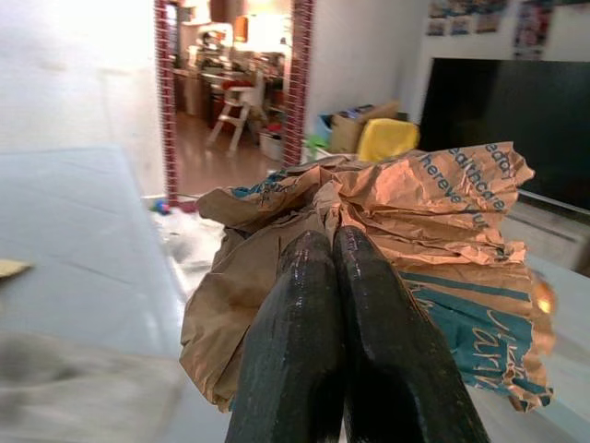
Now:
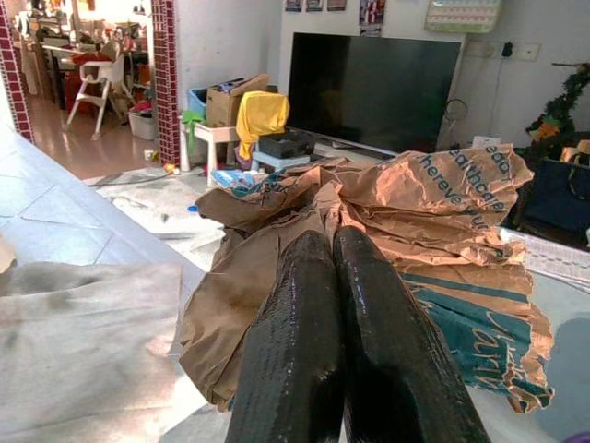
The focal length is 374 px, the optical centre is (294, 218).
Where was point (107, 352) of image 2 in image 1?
out of view
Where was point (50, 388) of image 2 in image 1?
out of view
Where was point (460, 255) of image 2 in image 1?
moved
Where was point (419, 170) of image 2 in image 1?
moved
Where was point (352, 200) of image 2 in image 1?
moved
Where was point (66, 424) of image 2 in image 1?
out of view
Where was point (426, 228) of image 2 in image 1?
moved
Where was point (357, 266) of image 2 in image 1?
on the gripper
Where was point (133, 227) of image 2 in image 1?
[167, 284]
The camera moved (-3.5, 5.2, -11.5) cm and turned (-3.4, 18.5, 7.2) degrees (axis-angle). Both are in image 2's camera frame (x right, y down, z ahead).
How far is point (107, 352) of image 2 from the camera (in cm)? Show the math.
In image 1: out of view, so can't triangulate
Depth by eye ≈ 24.5 cm
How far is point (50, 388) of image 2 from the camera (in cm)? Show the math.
In image 1: out of view, so can't triangulate
Depth by eye ≈ 22.0 cm
